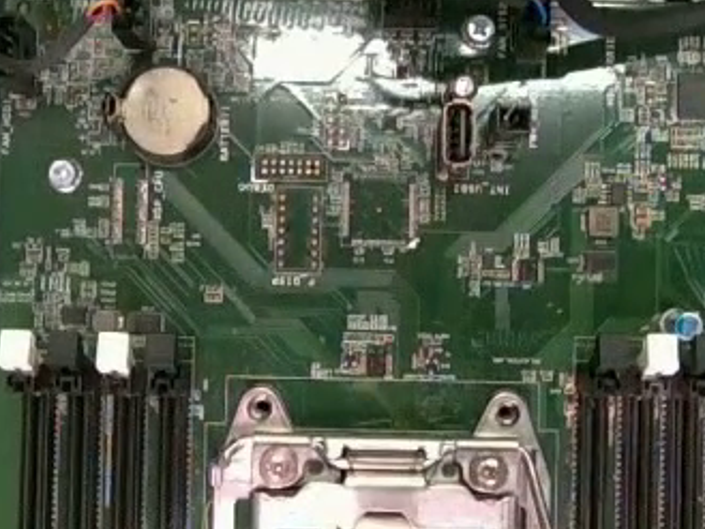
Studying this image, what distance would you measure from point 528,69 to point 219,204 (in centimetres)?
7.8

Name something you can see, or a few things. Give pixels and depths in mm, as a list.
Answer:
- green motherboard [380,213]: 196 mm

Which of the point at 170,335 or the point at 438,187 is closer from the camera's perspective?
the point at 170,335

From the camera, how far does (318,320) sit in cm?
19.4

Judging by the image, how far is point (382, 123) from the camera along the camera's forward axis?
0.198 meters

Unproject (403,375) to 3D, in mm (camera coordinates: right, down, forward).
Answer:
(12, 25, 193)

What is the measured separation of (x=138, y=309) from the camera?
0.636ft

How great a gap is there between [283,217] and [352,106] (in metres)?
0.030

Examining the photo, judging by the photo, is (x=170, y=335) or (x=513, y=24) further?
(x=513, y=24)

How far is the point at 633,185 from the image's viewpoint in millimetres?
197

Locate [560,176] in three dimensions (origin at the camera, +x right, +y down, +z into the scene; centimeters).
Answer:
(4.8, -2.0, 19.7)

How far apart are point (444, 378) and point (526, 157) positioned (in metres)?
0.054

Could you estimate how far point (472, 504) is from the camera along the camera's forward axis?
0.184 metres

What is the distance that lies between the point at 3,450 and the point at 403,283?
98mm

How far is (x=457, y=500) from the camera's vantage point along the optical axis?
18.4cm

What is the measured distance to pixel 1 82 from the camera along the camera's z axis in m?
0.196

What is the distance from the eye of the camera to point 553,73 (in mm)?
199
